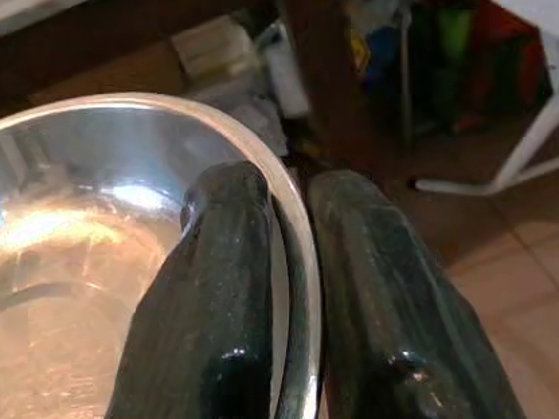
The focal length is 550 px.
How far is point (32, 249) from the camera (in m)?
0.174
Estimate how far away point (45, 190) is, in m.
0.178
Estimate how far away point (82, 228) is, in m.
0.170
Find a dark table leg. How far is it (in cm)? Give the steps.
Pixel: (313, 14)
Endpoints: (297, 56), (349, 42)
Span in the image = sqrt((349 - 297)**2 + (56 - 42)**2) = 54 px
True span ~ 6.1 cm
Depth = focal length * true span / span in the image = 550 * 6.1 / 54 = 62.1 cm
